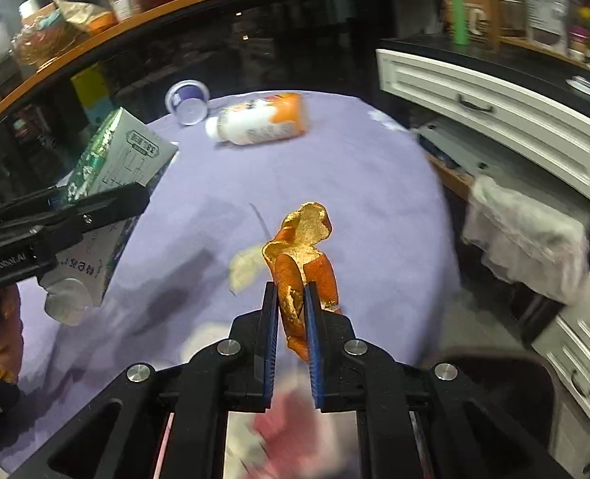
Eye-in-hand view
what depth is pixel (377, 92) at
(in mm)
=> 1350 mm
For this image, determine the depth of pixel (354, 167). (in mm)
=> 306 mm
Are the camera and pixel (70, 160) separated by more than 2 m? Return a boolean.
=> False
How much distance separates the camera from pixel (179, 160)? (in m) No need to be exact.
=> 0.42 m
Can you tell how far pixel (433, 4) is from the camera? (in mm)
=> 796 mm
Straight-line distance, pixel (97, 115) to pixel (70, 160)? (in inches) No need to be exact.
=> 15 in
